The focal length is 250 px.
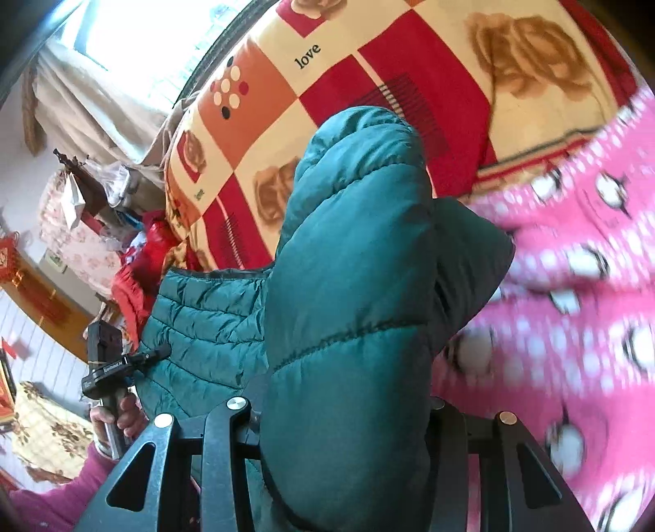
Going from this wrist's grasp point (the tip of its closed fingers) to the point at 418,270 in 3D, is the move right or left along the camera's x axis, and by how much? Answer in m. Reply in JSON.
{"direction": "right", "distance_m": 0.023}

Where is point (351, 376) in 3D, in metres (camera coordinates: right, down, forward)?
(0.005, 0.021, 0.060)

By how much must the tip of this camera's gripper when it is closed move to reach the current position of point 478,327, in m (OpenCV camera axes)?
(0.136, -0.002, 0.075)

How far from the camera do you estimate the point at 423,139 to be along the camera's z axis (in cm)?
28.7

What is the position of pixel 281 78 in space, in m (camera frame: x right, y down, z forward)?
(-0.086, -0.380, 0.330)

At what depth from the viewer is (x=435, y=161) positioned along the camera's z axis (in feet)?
0.96

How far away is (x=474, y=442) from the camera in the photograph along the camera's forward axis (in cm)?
6.0

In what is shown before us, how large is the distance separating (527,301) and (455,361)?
94 mm

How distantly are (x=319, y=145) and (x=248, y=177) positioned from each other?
0.47 metres

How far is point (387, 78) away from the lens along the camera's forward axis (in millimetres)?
263

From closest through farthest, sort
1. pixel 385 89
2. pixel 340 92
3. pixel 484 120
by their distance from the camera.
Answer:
pixel 484 120 → pixel 385 89 → pixel 340 92

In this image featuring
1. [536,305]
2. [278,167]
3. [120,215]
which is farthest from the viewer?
[120,215]

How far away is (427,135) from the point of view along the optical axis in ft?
0.93

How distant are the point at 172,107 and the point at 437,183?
1129mm

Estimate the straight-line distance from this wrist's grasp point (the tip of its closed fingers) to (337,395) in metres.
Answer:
0.07

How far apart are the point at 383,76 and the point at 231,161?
0.40m

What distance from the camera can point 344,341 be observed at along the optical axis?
0.07m

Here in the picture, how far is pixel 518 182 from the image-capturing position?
0.23 meters

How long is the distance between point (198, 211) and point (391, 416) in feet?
2.73

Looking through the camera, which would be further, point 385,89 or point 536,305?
point 385,89

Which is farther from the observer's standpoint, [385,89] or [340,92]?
[340,92]

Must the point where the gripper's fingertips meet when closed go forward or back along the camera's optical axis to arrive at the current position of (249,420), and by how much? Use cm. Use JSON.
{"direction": "back", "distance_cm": 5.3}

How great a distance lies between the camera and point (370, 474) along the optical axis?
4.8 centimetres

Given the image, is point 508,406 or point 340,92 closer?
point 508,406

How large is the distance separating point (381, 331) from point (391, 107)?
0.36m

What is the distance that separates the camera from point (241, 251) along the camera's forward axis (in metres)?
0.64

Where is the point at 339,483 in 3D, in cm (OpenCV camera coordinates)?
(0.2, 4.7, 4.9)
